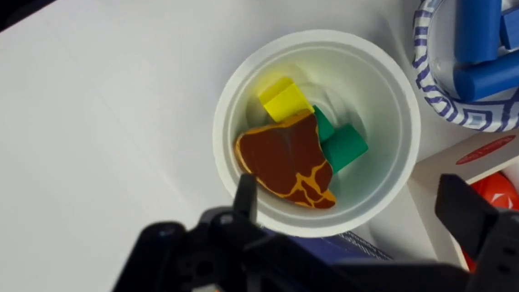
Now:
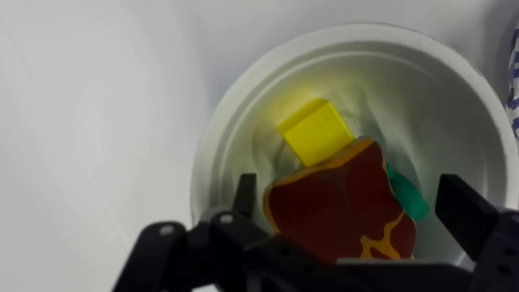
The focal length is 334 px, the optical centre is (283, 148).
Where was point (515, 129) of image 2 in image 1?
[418, 82]
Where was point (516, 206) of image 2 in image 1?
[418, 134]
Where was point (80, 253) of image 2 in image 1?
[139, 193]
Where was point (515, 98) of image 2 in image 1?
[416, 60]
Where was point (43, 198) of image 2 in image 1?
[109, 160]
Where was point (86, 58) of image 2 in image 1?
[122, 63]
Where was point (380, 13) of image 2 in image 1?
[323, 4]
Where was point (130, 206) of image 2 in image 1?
[166, 160]
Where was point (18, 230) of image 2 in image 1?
[97, 182]
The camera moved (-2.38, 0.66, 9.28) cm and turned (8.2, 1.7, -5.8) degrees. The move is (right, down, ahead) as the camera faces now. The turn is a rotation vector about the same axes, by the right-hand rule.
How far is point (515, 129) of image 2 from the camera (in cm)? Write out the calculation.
In image 1: (418, 82)
Lens distortion: small
With the camera's turn undone = (418, 82) rotated by (-8.2, -1.7, 5.8) degrees = (408, 144)
Parallax in x = 408 - 515 = -107 px
Pixels from centre = 408 - 283 = 125 px
Depth = (focal length * move right - pixels from centre * move ahead) / parallax = (334 * (-2.38) - 125 * 9.28) / (-107) = (-794.92 - 1160) / (-107) = -1954.92 / (-107) = 18.3 cm
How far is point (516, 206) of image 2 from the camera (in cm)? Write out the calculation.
In image 1: (418, 134)
Lens distortion: small
With the camera's turn undone = (418, 134) rotated by (-8.2, -1.7, 5.8) degrees = (406, 195)
Parallax in x = 406 - 516 = -110 px
Pixels from centre = 406 - 283 = 123 px
Depth = (focal length * move right - pixels from centre * move ahead) / parallax = (334 * (-2.38) - 123 * 9.28) / (-110) = (-794.92 - 1141.44) / (-110) = -1936.36 / (-110) = 17.6 cm
